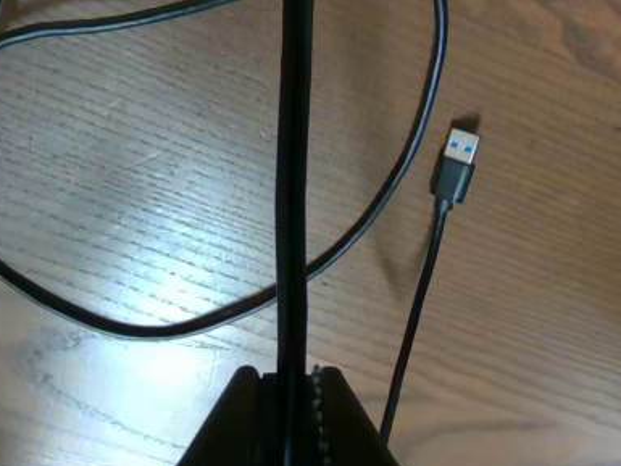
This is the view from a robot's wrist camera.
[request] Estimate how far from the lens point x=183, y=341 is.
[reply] about 0.254 metres
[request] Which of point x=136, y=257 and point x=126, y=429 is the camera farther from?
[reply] point x=126, y=429
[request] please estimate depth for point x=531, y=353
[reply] about 0.285 metres
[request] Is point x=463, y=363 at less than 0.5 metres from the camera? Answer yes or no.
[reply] yes
